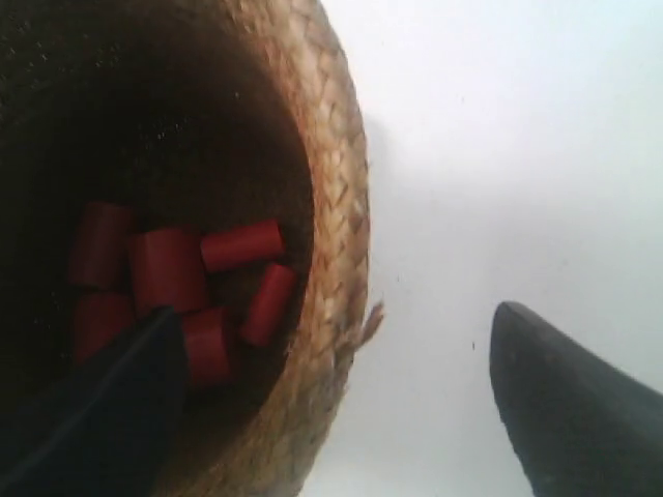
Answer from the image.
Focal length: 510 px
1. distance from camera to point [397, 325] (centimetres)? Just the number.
36.1
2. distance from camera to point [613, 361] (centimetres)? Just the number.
35.0
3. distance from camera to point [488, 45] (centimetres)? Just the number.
39.3
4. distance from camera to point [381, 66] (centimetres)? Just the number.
39.6
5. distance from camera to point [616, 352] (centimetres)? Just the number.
35.0
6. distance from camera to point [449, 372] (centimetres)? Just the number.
35.3
